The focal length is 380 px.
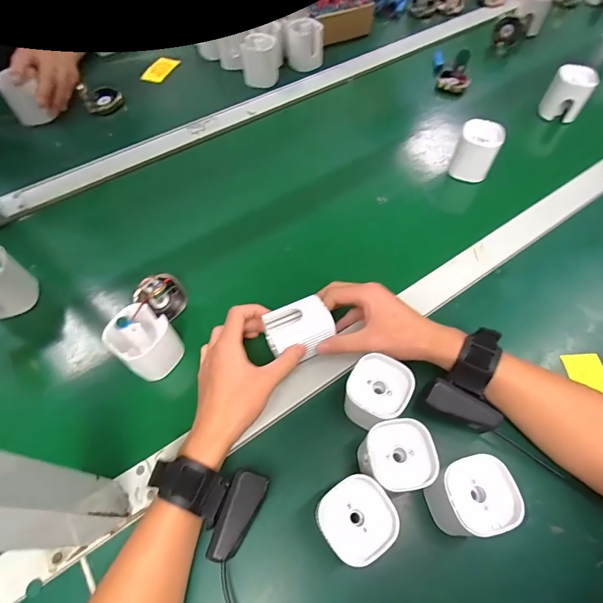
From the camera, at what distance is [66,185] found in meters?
0.576

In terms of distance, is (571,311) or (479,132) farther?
(479,132)

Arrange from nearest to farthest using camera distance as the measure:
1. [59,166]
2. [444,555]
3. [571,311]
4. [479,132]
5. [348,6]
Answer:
[444,555], [571,311], [479,132], [59,166], [348,6]

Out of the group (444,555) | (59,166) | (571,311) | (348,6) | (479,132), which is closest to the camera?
(444,555)

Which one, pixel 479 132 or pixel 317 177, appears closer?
pixel 479 132

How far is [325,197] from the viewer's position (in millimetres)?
695

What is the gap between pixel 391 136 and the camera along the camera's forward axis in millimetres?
653

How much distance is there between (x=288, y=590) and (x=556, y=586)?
0.225 m

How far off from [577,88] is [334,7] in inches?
18.39

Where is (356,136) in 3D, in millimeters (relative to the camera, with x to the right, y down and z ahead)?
(97, -288, 665)

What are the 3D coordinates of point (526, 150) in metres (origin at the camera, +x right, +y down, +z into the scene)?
(0.402, -0.269, 0.674)

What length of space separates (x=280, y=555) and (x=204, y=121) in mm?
635

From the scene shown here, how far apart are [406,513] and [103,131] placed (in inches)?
29.46

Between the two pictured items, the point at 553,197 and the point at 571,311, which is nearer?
the point at 571,311

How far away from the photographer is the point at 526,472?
0.355m

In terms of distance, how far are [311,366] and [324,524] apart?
16.9cm

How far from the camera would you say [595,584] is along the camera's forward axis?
1.022ft

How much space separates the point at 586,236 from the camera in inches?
19.78

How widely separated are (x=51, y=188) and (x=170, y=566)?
21.13 inches

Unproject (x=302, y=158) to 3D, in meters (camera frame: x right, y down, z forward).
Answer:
(0.003, -0.255, 0.678)

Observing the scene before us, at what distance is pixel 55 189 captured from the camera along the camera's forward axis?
1.868ft

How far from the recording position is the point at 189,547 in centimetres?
30.0

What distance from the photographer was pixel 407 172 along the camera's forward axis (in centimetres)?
64.7
